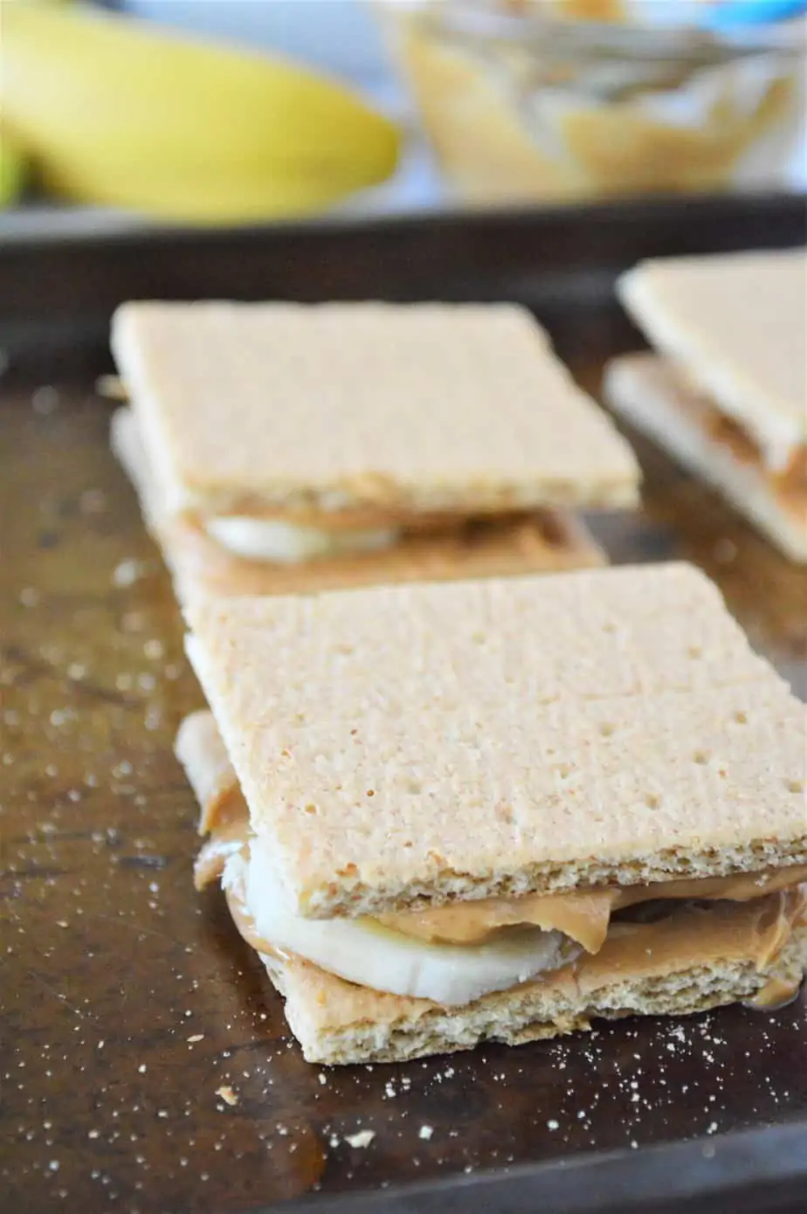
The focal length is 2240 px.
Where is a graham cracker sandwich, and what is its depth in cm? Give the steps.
Position in the image: (359, 444)
Edge pixels: (115, 426), (636, 466)
Apparent size = √((636 − 115)² + (466 − 426)²) = 523 px
Real size ≈ 7.0 cm
Distance = focal length × real size ÷ apparent size = 2240 × 7.0 ÷ 523 = 30.0 cm
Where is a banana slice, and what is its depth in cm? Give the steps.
Position in the image: (389, 947)
Edge pixels: (222, 884), (567, 962)
Apparent size = √((567 − 222)² + (962 − 884)²) = 354 px
Real size ≈ 3.6 cm
Distance = focal length × real size ÷ apparent size = 2240 × 3.6 ÷ 354 = 22.8 cm
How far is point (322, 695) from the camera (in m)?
0.242
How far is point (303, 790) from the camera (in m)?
0.229
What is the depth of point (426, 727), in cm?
23.9
